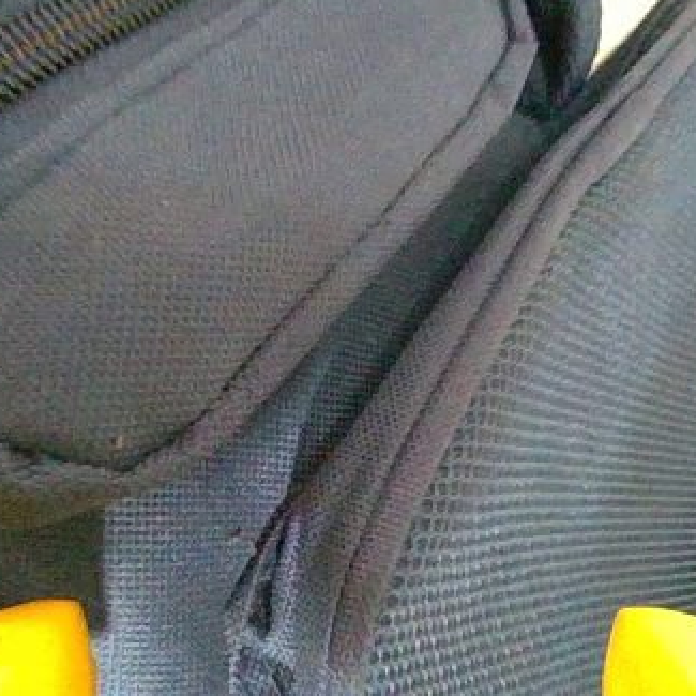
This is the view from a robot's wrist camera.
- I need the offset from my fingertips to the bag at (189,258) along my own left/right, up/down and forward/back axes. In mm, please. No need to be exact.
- Left by 18 millimeters, up by 39 millimeters, forward by 20 millimeters
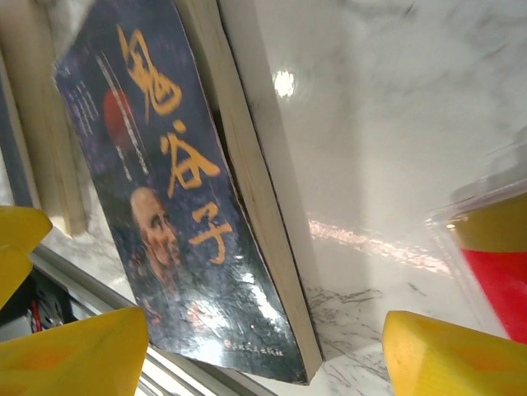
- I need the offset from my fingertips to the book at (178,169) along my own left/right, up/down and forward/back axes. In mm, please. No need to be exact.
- Left by 46 millimeters, up by 16 millimeters, forward by 91 millimeters
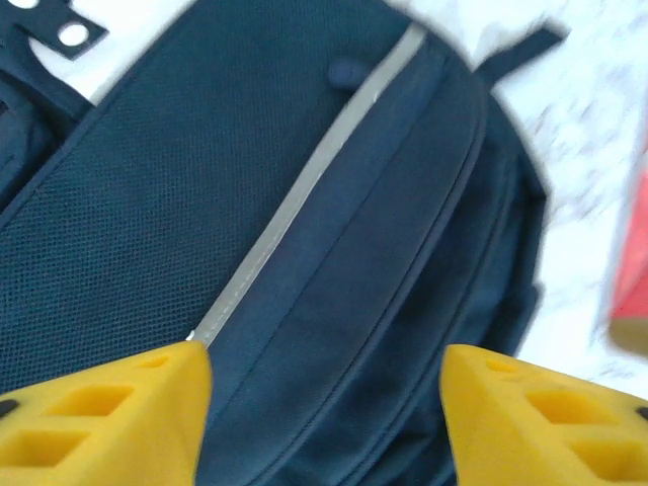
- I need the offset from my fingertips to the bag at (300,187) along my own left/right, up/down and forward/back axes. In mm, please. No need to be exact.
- Left by 12 millimeters, up by 9 millimeters, forward by 89 millimeters
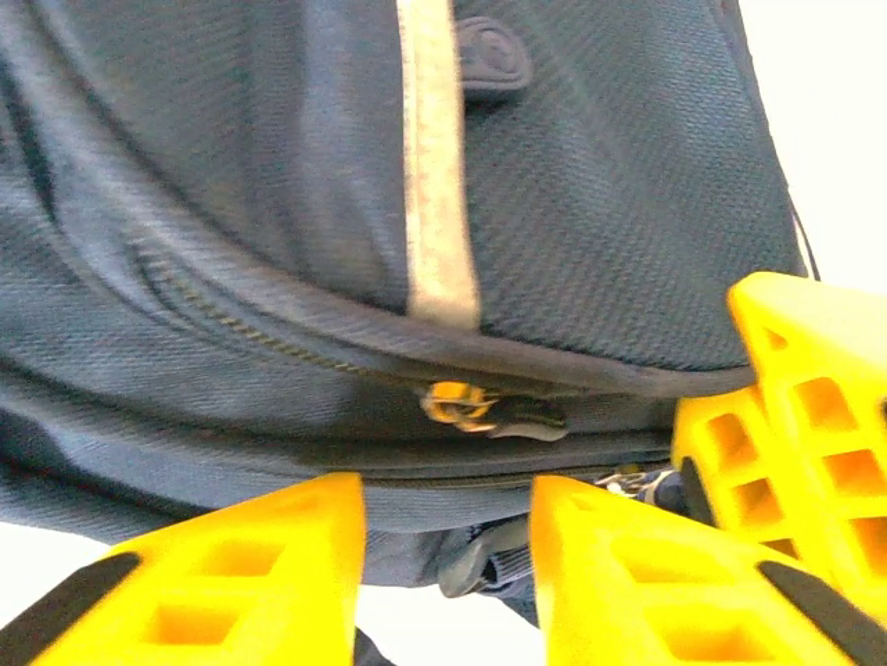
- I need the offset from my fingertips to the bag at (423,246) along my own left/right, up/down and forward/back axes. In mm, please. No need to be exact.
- Left by 3 millimeters, up by 47 millimeters, forward by 1 millimeter
